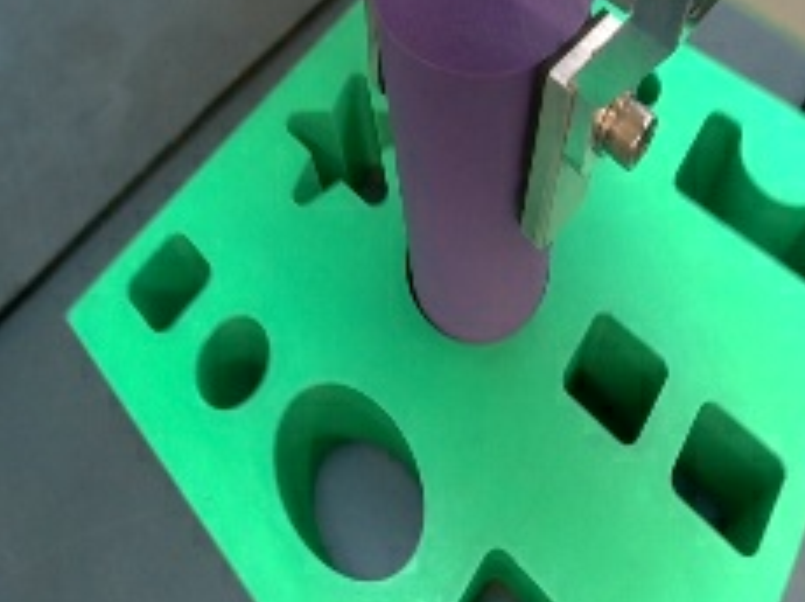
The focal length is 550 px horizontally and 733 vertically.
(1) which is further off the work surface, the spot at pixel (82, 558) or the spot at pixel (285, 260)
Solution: spot at pixel (285, 260)
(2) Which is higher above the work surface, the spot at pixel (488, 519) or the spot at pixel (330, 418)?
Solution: spot at pixel (488, 519)
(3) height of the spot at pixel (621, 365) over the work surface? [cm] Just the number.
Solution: 3.3
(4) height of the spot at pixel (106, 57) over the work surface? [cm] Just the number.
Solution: 3.8
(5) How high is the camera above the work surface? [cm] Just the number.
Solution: 22.3
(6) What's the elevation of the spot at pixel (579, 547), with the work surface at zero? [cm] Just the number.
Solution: 5.0
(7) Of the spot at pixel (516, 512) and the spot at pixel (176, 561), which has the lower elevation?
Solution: spot at pixel (176, 561)
